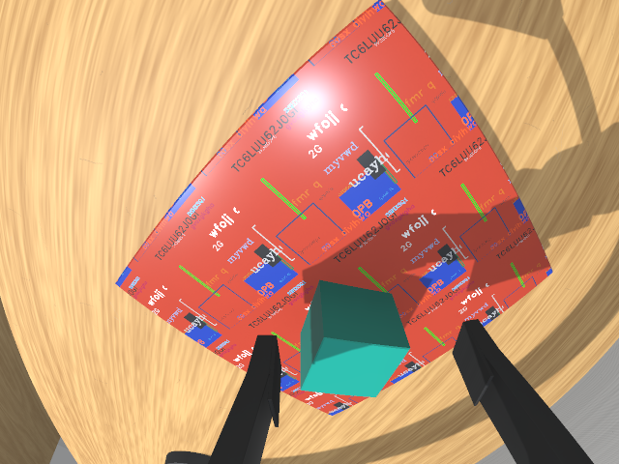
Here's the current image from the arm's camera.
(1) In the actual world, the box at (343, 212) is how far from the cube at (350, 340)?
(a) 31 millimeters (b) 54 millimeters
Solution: b
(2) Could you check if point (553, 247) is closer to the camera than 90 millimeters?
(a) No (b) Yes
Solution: a
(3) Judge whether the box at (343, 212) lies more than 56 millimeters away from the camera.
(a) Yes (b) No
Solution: a
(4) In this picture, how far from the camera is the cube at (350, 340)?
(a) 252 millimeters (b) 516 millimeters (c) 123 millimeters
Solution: c
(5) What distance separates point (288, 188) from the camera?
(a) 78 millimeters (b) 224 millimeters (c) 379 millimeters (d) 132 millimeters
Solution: d
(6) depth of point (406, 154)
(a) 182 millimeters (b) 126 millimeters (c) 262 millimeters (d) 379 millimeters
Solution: b
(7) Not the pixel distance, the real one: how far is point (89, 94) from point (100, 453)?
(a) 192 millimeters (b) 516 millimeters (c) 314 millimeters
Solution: b
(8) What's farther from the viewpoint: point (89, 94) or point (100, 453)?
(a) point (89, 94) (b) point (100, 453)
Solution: b
